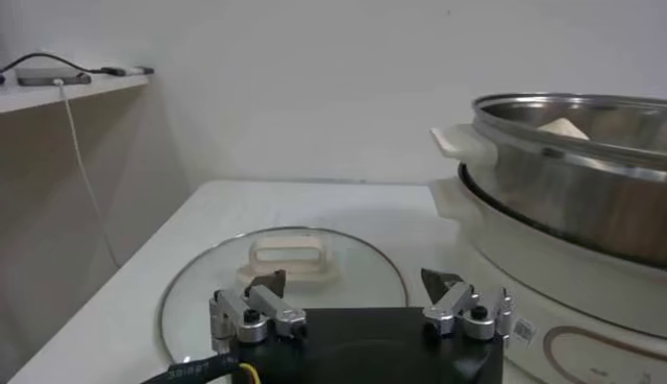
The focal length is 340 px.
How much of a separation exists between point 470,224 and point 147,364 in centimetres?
32.4

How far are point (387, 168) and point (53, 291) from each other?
2.935 feet

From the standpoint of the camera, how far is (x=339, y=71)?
0.629 metres

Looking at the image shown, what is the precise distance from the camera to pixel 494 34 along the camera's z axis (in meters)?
0.591

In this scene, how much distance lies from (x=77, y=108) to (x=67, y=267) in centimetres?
41.5

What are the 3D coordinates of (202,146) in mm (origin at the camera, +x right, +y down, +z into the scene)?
(-274, -99, 696)

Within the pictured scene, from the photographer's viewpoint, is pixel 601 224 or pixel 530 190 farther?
pixel 530 190

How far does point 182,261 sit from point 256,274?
13.0 centimetres

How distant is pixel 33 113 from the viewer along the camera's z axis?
2.227 feet

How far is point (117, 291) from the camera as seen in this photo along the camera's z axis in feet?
1.301

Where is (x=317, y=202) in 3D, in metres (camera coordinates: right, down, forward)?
(-0.036, 0.014, 0.624)

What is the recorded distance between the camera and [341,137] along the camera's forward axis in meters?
0.681

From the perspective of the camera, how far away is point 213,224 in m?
0.543

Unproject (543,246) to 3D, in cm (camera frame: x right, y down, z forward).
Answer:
(15.6, 3.9, 25.7)

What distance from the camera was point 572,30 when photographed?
583 millimetres

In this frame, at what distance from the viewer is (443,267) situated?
45.6 centimetres

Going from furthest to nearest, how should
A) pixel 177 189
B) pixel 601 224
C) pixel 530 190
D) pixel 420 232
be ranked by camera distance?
1. pixel 177 189
2. pixel 420 232
3. pixel 530 190
4. pixel 601 224

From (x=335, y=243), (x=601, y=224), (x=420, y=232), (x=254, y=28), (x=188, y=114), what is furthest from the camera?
(x=188, y=114)

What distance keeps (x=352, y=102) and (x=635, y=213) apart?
50.3 cm

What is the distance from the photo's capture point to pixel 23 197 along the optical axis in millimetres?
756

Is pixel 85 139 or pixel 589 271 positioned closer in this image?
pixel 589 271

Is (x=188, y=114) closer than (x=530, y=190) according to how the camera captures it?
No

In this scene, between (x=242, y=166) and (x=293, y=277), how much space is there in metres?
0.387
